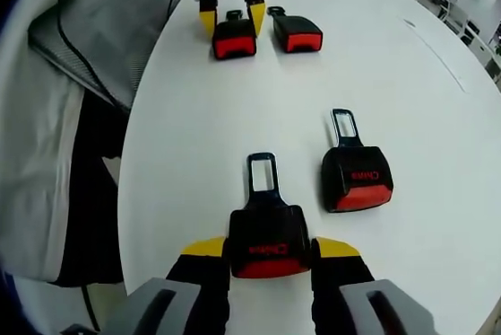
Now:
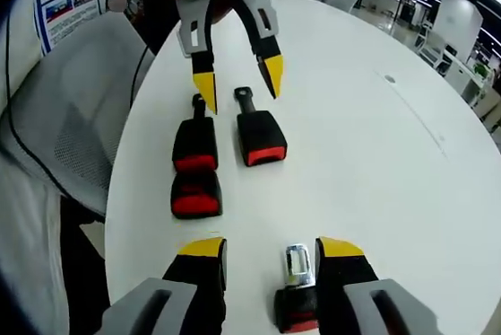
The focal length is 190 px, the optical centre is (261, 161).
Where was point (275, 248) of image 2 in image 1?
[318, 119]
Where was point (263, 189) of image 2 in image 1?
[302, 71]
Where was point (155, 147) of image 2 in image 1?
[190, 47]
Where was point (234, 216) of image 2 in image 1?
[275, 89]
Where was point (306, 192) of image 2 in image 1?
[342, 79]
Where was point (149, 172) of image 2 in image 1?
[184, 63]
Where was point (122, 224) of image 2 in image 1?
[149, 108]
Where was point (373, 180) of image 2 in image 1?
[402, 87]
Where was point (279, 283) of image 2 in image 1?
[326, 152]
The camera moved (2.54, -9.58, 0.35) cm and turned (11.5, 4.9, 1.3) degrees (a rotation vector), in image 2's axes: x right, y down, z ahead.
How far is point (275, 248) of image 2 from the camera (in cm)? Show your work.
In image 1: (318, 119)
Lens distortion: too large to triangulate
Depth ≈ 18.0 cm
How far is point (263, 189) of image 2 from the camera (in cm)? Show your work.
In image 1: (302, 71)
Lens distortion: too large to triangulate
Depth ≈ 22.0 cm
